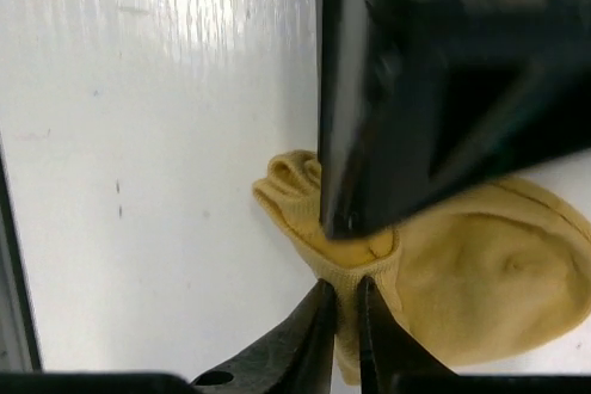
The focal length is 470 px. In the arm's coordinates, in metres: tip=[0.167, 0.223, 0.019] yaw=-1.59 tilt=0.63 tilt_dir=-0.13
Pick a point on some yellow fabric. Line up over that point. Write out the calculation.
Yellow fabric: pixel (494, 271)
Going straight down, the gripper lands at: (346, 291)
Offset right in the image ≈ 0.048 m
Offset up in the image ≈ 0.006 m
Image right, in the arm's axes = (cos(yaw), sin(yaw)) = (cos(-1.59), sin(-1.59)) = (-0.019, -1.000)
Image up, in the arm's axes = (-sin(yaw), cos(yaw)) = (1.000, -0.019)
Move = offset right * image right + offset up * image up = 0.048 * (-0.019, -1.000) + 0.006 * (1.000, -0.019) = (0.005, -0.048) m
Goal = tip + move = (0.167, 0.223) + (0.005, -0.048) = (0.172, 0.175) m
Distance to move = sqrt(0.005^2 + (-0.048)^2) = 0.048 m
Lined up before moving (within 0.02 m)? 0.048 >= 0.02, so no
